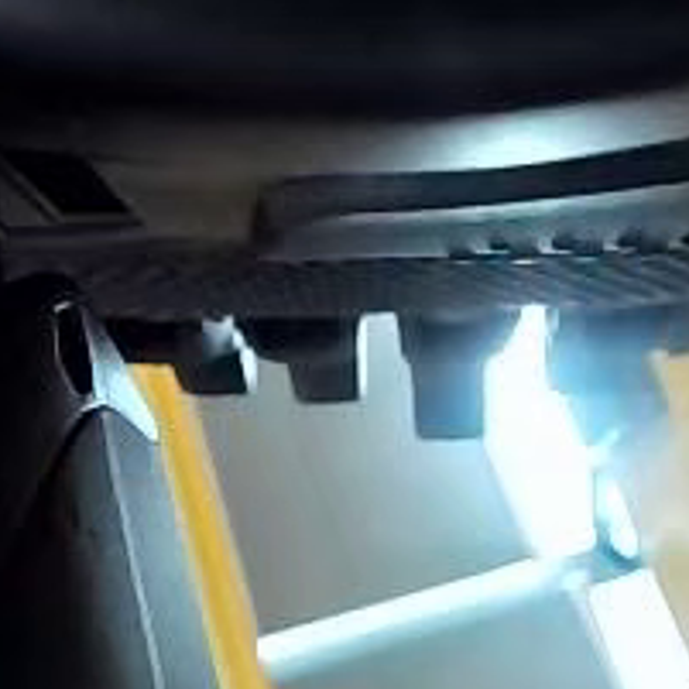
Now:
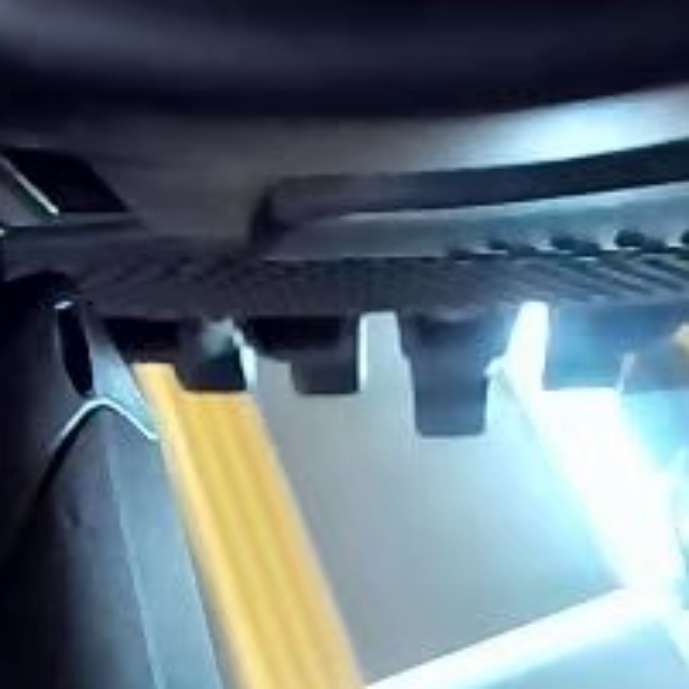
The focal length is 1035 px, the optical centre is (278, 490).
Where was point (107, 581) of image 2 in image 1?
on the gripper
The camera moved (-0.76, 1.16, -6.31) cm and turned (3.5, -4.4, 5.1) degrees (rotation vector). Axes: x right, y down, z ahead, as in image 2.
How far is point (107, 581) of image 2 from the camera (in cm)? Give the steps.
Match in image 1: it moves with the camera, so can't triangulate
Depth by eye ~ 6.4 cm
